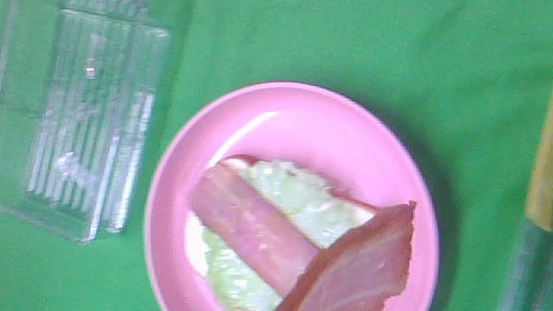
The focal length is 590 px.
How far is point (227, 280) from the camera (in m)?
0.405
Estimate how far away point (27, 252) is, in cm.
52.7
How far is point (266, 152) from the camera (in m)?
0.417
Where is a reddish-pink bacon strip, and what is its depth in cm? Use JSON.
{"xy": [227, 204], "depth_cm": 40.3}
